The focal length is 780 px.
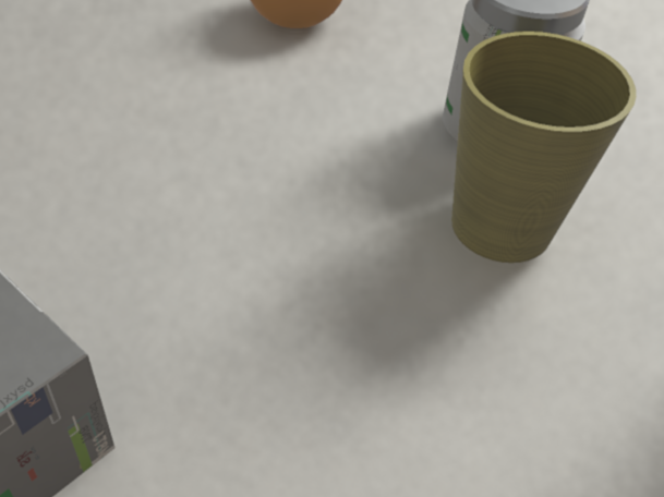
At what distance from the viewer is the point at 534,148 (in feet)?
1.236

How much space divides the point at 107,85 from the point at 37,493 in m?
0.311

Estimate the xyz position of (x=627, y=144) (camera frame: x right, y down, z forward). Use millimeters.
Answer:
(196, -69, 531)

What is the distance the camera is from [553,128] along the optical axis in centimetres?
36.7

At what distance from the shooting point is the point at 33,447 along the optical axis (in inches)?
11.95

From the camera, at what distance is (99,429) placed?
334mm

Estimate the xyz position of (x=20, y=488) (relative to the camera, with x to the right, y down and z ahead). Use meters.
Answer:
(-0.128, 0.099, 0.312)

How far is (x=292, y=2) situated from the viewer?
564 mm

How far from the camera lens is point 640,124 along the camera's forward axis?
54.7 centimetres

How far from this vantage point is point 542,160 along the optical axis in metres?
0.382

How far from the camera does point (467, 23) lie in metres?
0.468

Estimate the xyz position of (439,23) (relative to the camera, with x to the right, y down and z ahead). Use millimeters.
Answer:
(84, -176, 623)

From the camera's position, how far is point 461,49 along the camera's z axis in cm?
48.0
